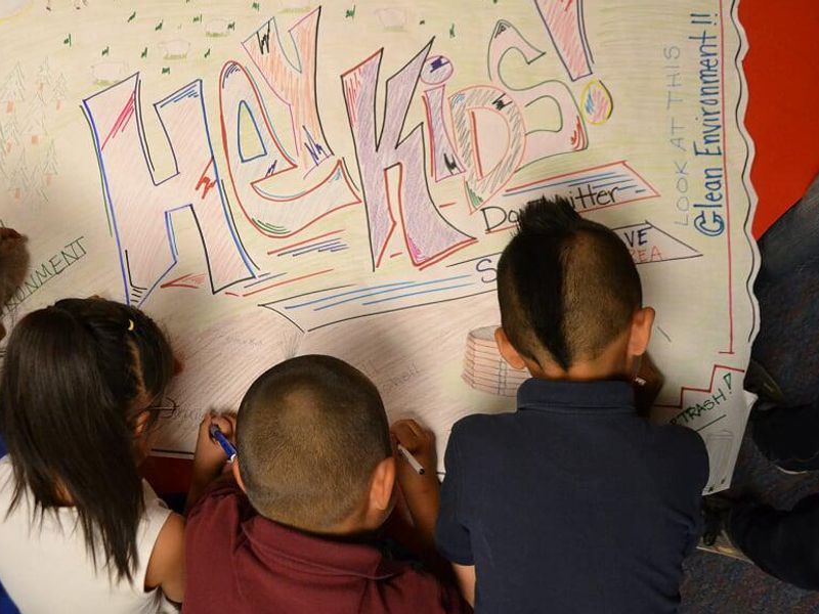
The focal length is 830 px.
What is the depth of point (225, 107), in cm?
107.9
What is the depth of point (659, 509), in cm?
93.2
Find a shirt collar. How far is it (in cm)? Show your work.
Location: (315, 552)
Edge pixels: (242, 529), (401, 570)
Apparent span = √((401 − 242)² + (570 − 529)²) = 164 px
True span ≈ 18.8 cm
Depth = focal length × true span ÷ apparent span = 830 × 18.8 ÷ 164 = 95.1 cm
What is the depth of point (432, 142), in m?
1.041
